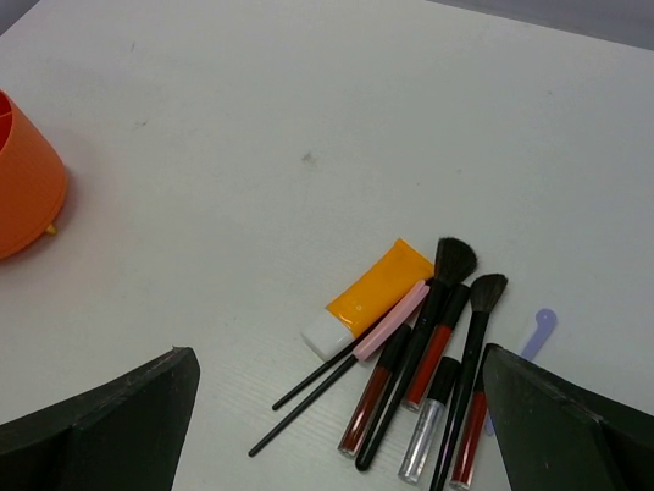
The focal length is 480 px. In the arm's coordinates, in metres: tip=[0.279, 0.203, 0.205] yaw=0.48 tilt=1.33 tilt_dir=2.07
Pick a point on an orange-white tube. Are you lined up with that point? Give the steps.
Orange-white tube: pixel (372, 297)
Spot straight below the gripper: (374, 454)
Gap right in the picture ≈ 0.003 m
Gap up in the picture ≈ 0.114 m
Picture right, in the arm's axes = (cos(yaw), sin(yaw)) = (cos(0.48), sin(0.48)) = (0.887, 0.462)
Picture up, in the arm's axes = (-sin(yaw), cos(yaw)) = (-0.462, 0.887)
Move = gap right * picture right + gap up * picture up = 0.003 * (0.887, 0.462) + 0.114 * (-0.462, 0.887) = (-0.050, 0.103) m
New position = tip + move = (0.279, 0.203) + (-0.050, 0.103) = (0.229, 0.306) m
Length of the move = sqrt((-0.050)^2 + 0.103^2) = 0.114 m
Lined up (within 0.02 m)? 0.114 >= 0.02, so no
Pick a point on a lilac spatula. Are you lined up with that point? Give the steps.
Lilac spatula: pixel (539, 326)
Spot straight below the gripper: (374, 454)
Gap right in the picture ≈ 0.126 m
Gap up in the picture ≈ 0.090 m
Picture right, in the arm's axes = (cos(yaw), sin(yaw)) = (cos(0.48), sin(0.48)) = (0.887, 0.462)
Picture up, in the arm's axes = (-sin(yaw), cos(yaw)) = (-0.462, 0.887)
Move = gap right * picture right + gap up * picture up = 0.126 * (0.887, 0.462) + 0.090 * (-0.462, 0.887) = (0.070, 0.138) m
New position = tip + move = (0.279, 0.203) + (0.070, 0.138) = (0.349, 0.341) m
Length of the move = sqrt(0.070^2 + 0.138^2) = 0.155 m
Lined up (within 0.02 m)? 0.155 >= 0.02, so no
